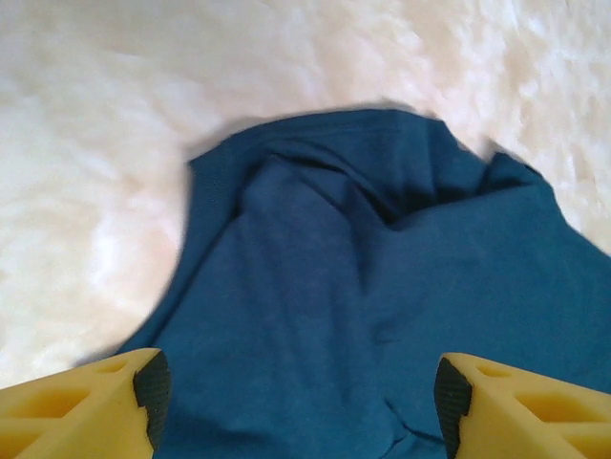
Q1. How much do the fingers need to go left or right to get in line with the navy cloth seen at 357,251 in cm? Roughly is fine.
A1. 3 cm right

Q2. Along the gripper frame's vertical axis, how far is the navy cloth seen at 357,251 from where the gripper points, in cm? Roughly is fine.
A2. 4 cm down

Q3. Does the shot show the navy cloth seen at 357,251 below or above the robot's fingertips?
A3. above

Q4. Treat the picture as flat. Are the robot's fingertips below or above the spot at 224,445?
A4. above

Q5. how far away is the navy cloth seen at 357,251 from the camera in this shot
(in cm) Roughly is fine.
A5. approximately 23 cm

